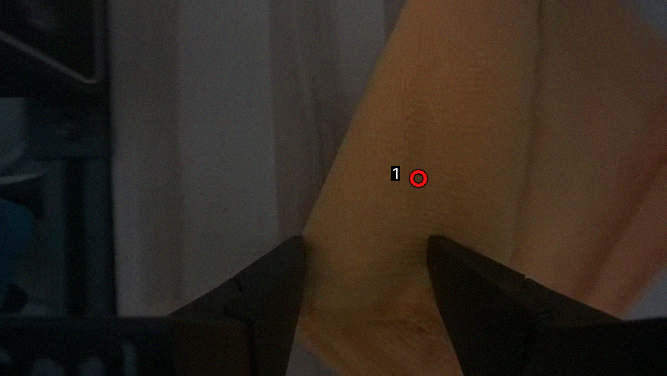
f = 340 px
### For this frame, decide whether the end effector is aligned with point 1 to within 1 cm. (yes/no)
No

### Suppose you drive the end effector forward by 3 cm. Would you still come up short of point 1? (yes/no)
No

